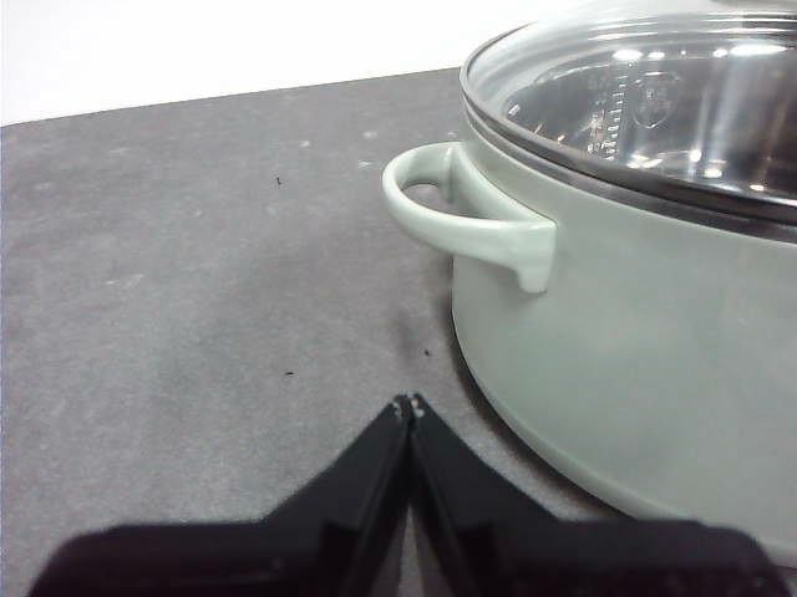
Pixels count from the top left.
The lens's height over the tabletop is 7.9 inches.
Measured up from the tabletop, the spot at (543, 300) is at 3.8 inches.
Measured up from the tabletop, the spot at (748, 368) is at 3.8 inches.
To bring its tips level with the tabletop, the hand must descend 4.1 inches.
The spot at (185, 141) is 0.0 inches above the tabletop.
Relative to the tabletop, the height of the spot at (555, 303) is 3.8 inches.
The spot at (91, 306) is 0.0 inches above the tabletop.
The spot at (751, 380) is 3.7 inches above the tabletop.
